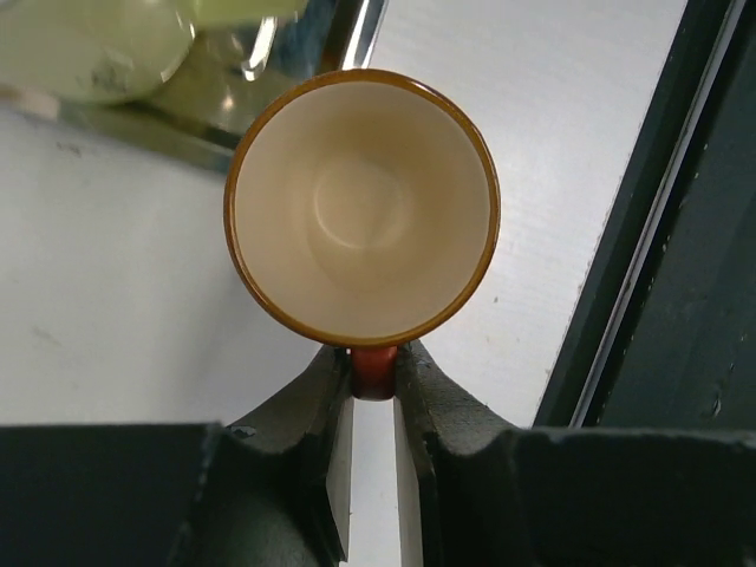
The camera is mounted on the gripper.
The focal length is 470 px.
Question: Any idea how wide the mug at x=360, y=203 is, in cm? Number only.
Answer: 6.6

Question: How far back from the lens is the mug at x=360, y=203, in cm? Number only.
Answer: 12.4

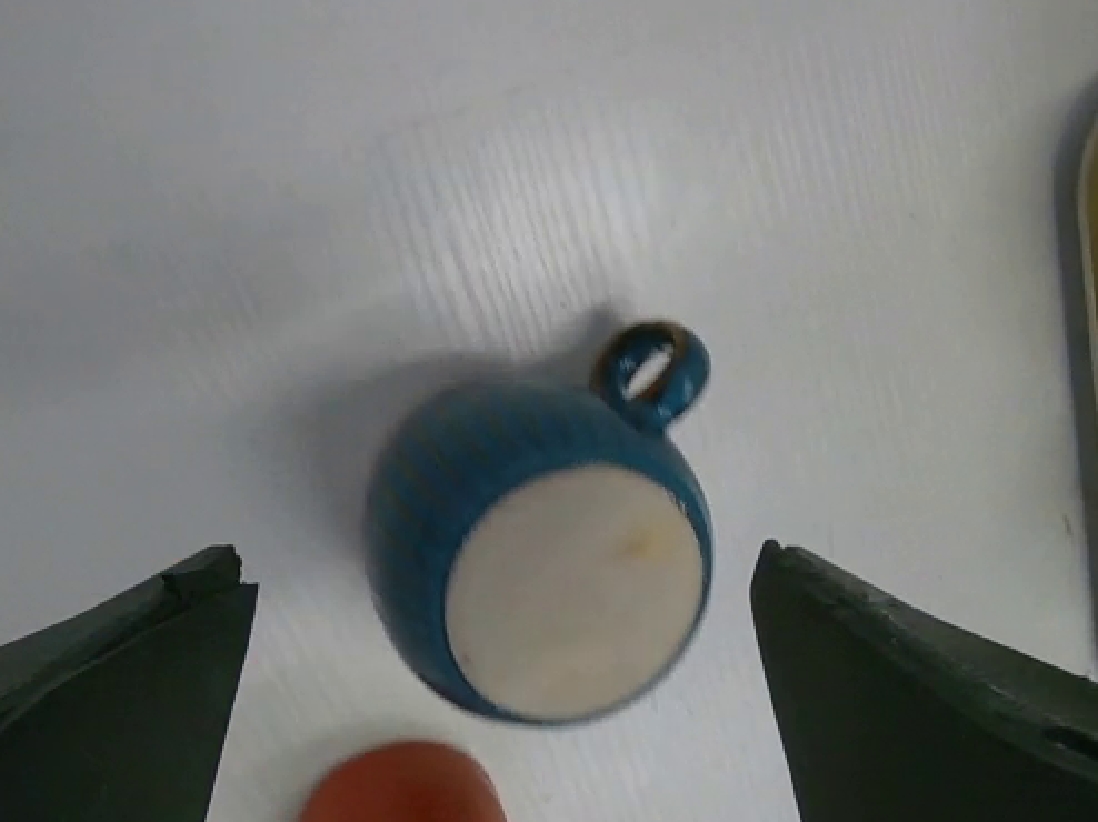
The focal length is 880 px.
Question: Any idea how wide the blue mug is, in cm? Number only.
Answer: 8.0

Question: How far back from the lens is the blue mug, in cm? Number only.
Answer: 18.9

